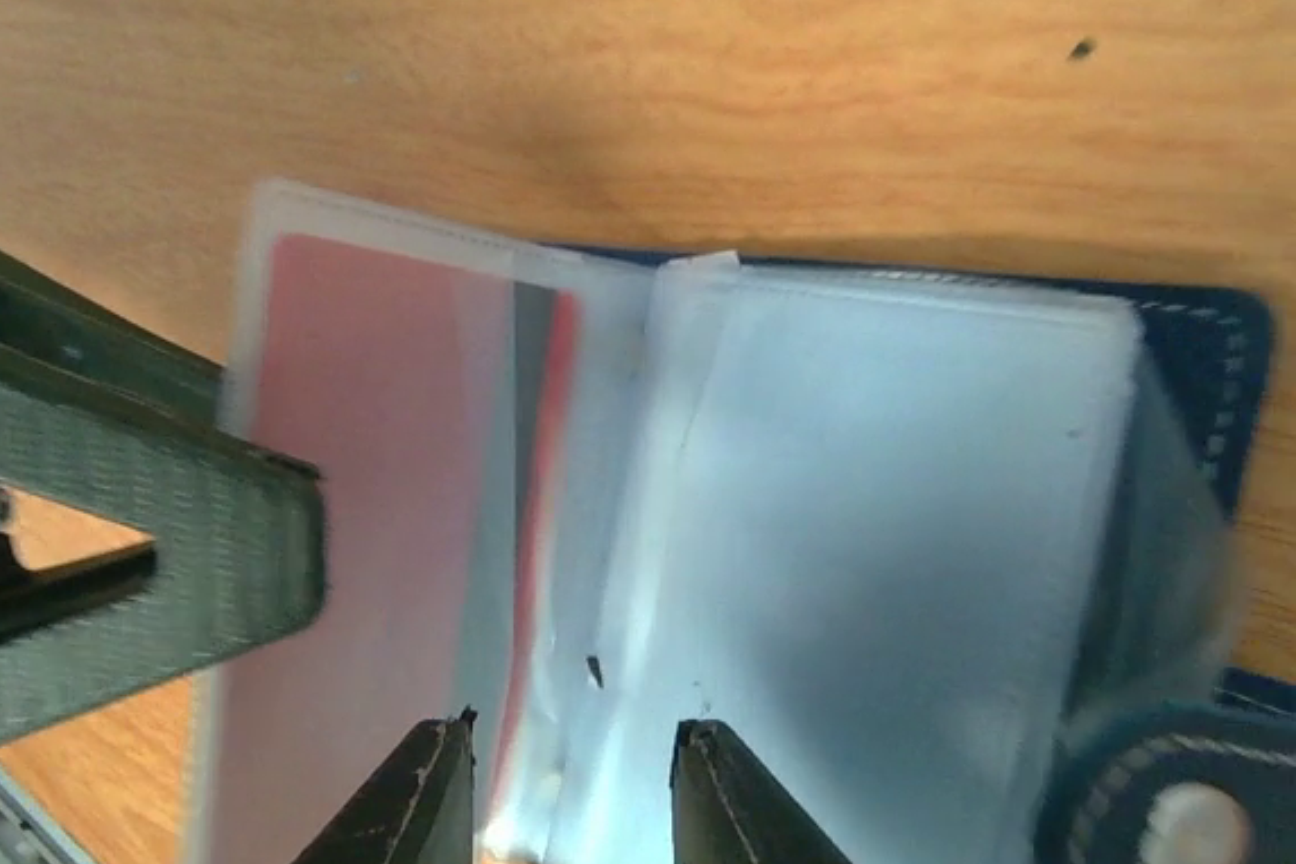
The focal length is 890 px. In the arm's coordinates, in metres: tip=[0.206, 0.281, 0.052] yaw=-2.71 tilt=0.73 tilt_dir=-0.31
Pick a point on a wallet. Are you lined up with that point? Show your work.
Wallet: at (892, 521)
Going straight down, the gripper lands at: (683, 712)
Error right in the image ≈ 0.026 m
Error up in the image ≈ 0.026 m
Image right, in the arm's axes = (cos(yaw), sin(yaw)) = (cos(-2.71), sin(-2.71)) = (-0.908, -0.418)
Image up, in the arm's axes = (-sin(yaw), cos(yaw)) = (0.418, -0.908)
Move = error right × image right + error up × image up = 0.026 × (-0.908, -0.418) + 0.026 × (0.418, -0.908) = (-0.013, -0.034) m
Target = tip + move = (0.206, 0.281) + (-0.013, -0.034) = (0.193, 0.247) m
Distance to move = √((-0.013)² + (-0.034)²) = 0.036 m
Lined up (within 0.02 m)? 0.036 ≥ 0.02, so no
